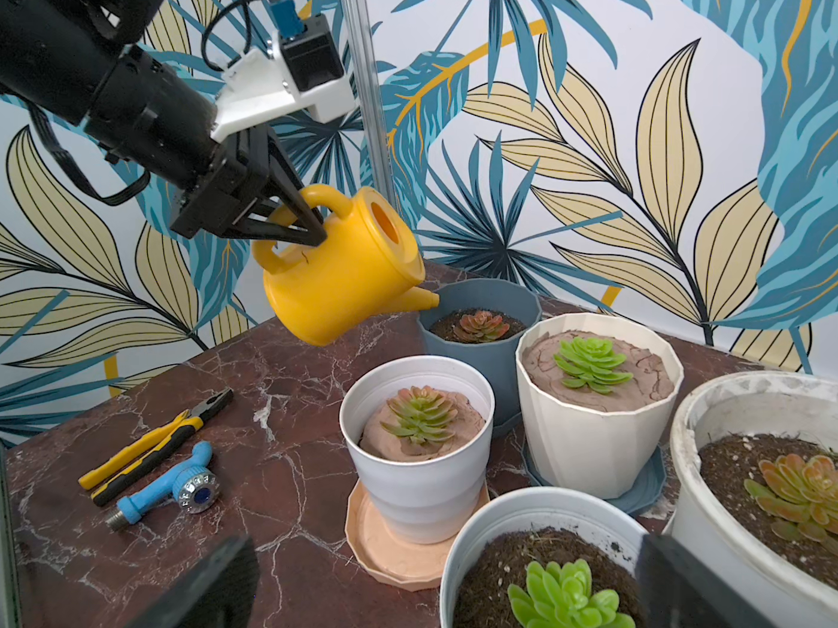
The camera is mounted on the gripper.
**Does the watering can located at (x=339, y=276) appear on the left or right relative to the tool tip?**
left

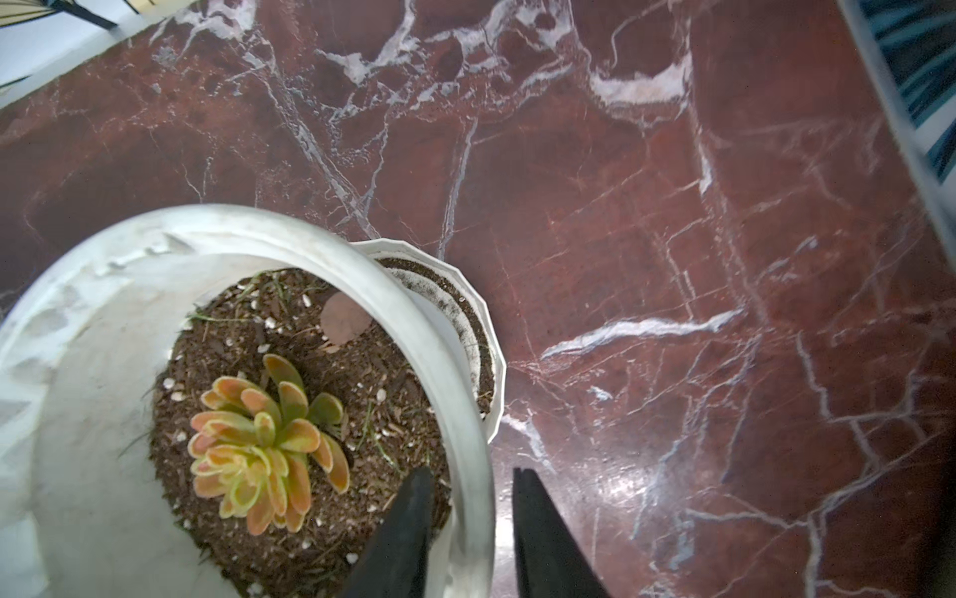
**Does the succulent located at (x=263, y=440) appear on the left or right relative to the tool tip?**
left

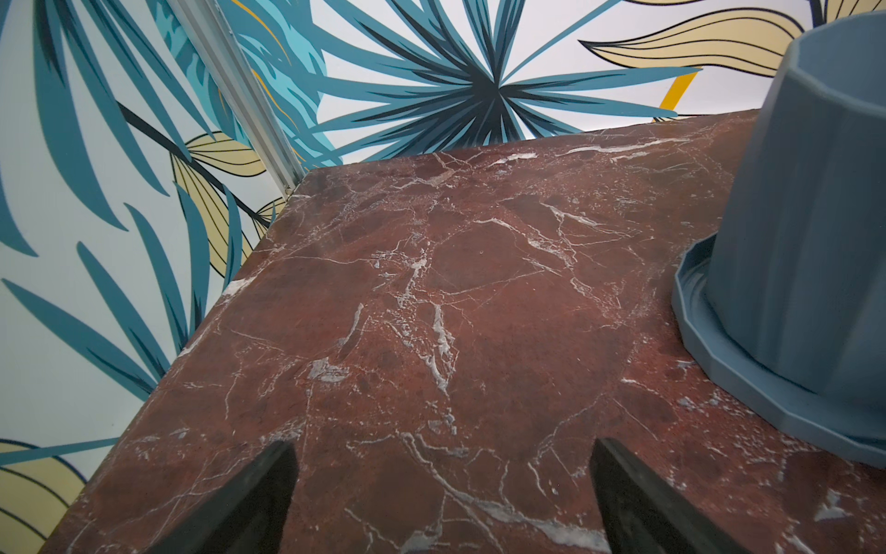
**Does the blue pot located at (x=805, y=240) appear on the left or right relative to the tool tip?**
right

